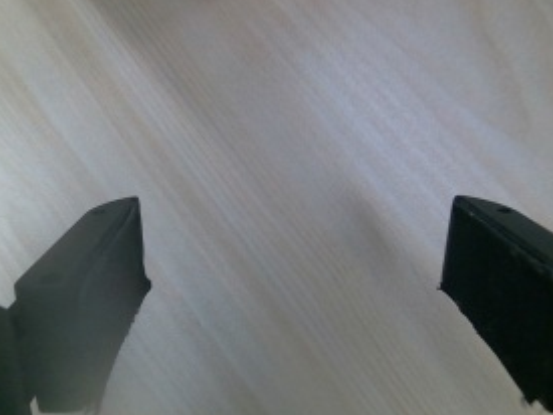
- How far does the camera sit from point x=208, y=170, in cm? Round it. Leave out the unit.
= 16
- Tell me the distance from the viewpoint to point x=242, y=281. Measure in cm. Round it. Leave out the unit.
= 16
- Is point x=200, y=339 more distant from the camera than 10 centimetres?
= Yes
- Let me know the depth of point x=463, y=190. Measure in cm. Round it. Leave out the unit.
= 16
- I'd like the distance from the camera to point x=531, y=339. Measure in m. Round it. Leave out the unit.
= 0.08
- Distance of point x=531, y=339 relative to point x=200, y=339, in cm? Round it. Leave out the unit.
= 12
